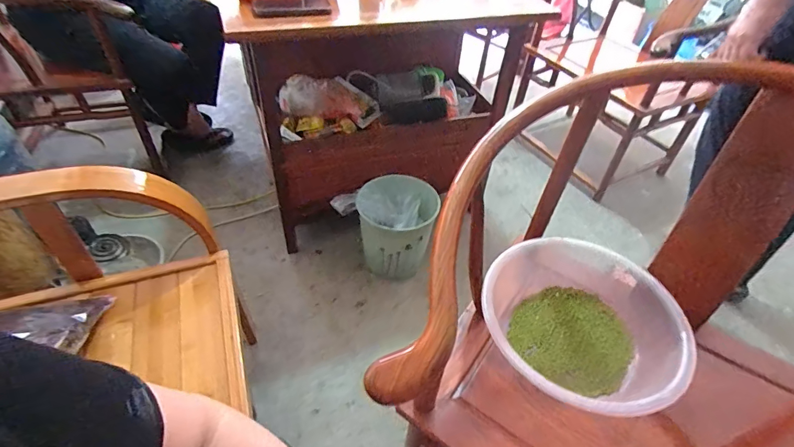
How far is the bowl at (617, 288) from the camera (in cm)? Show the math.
Edge pixels: (486, 326), (691, 326)
Real size ≈ 32.4 cm
Size in pixels = 691 − 486 = 205 px
Focal length ≈ 420 px
Distance = focal length × real size ÷ size in pixels = 420 × 32.4 ÷ 205 = 66.4 cm
